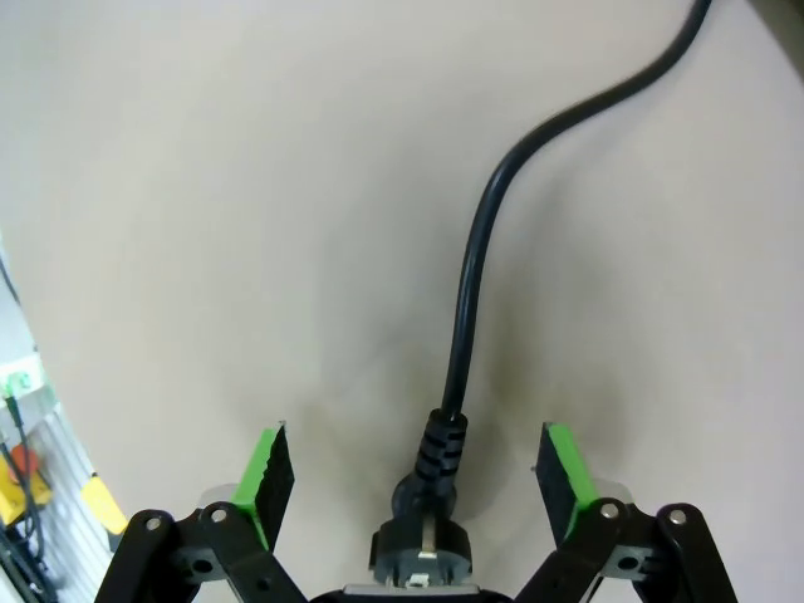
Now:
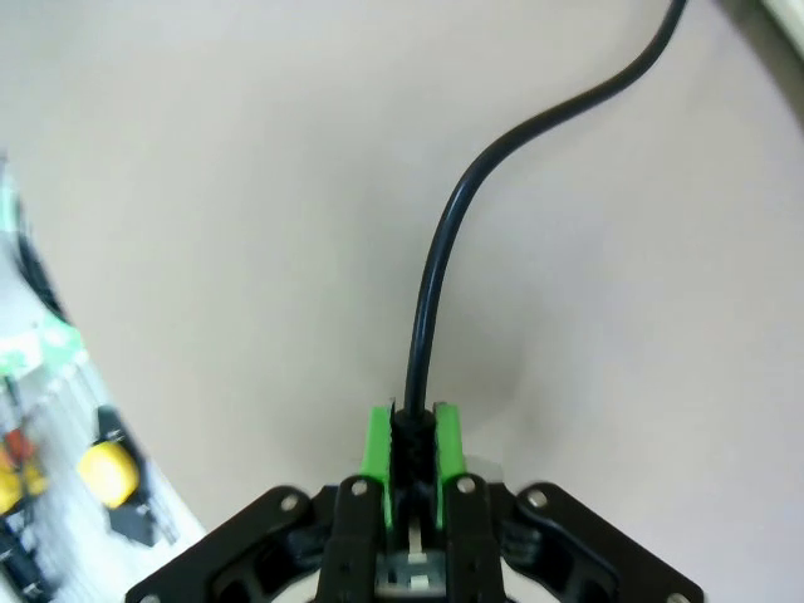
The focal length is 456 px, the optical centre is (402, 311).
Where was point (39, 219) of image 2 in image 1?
[17, 281]
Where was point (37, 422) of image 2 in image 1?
[42, 436]
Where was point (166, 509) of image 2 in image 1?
hidden
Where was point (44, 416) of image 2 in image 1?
[49, 432]
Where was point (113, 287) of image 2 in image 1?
[89, 370]
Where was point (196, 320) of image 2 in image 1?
[170, 422]
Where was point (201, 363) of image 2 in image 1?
[178, 463]
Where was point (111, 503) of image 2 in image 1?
[111, 527]
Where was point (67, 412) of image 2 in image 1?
[70, 433]
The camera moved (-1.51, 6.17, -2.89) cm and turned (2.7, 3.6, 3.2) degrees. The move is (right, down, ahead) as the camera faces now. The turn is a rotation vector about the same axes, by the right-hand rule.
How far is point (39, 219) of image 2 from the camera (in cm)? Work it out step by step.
Match in image 1: (17, 281)
Lens distortion: too large to triangulate
Depth by eye ≈ 21.4 cm
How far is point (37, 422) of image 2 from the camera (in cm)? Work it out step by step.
Match in image 1: (42, 436)
Lens distortion: too large to triangulate
Depth by eye ≈ 39.4 cm
